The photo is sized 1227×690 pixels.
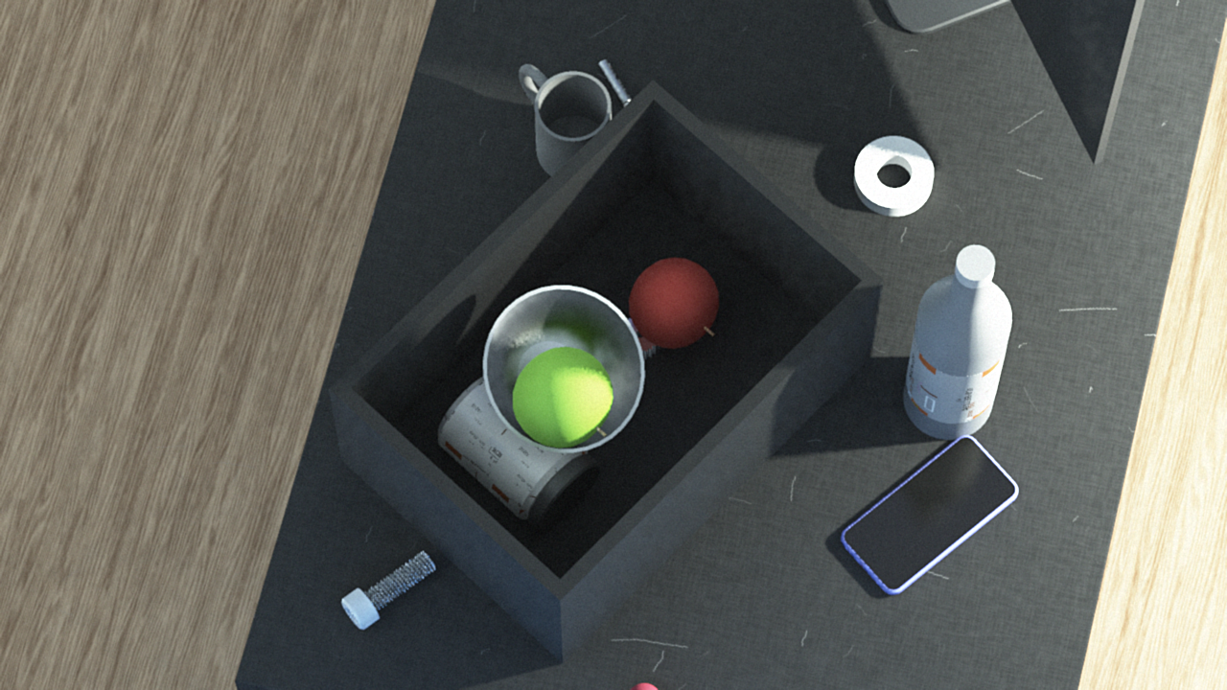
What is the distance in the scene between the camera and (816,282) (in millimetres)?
3572

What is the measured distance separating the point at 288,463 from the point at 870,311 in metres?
0.960

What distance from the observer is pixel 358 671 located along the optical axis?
3541 millimetres

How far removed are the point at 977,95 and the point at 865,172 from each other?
0.131m

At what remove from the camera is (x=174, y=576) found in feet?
13.987

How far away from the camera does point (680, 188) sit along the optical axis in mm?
3659

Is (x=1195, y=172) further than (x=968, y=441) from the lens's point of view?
Yes

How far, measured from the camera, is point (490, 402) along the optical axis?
353.7 cm

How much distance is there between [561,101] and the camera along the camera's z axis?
3.687 m

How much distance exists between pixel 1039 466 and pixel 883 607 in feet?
0.602

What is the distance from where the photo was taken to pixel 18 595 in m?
4.256

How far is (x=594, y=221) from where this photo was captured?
11.987 ft

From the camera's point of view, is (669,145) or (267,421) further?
(267,421)

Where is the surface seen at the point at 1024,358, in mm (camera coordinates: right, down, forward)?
(350, 12, 3642)

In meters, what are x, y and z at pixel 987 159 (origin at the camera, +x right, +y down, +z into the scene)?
(0.325, -0.161, 3.709)

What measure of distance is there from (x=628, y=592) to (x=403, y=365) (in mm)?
267

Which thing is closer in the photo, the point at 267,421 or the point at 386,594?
the point at 386,594

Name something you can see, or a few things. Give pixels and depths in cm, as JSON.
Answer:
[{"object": "phone", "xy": [929, 515], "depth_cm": 358.2}, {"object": "jar", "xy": [515, 462], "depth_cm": 352.3}]
